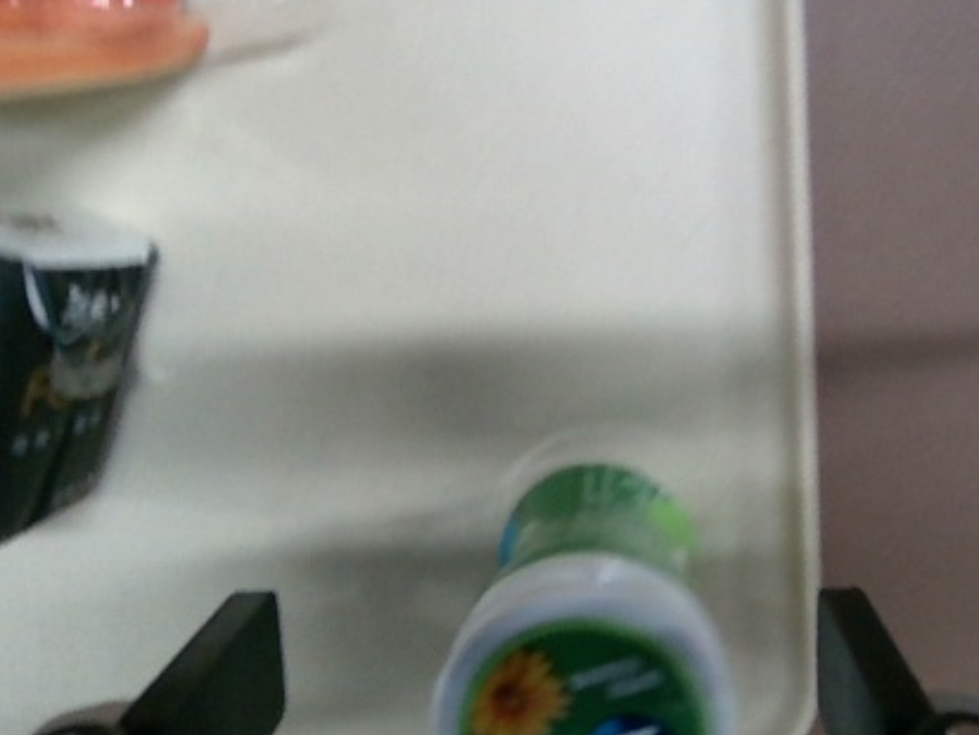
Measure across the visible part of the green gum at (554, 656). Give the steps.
Real size ≈ 4.9 cm
Endpoints: (449, 656), (724, 656)
Size in pixels = 724 - 449 = 275 px
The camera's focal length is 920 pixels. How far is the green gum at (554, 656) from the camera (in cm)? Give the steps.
Depth = focal length × real size / size in pixels = 920 × 4.9 / 275 = 16.4 cm
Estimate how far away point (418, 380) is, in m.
0.240
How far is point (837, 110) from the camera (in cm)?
23.2
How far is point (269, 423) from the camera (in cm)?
24.2
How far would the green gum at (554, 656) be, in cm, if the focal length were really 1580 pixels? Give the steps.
Depth = focal length × real size / size in pixels = 1580 × 4.9 / 275 = 28.2 cm
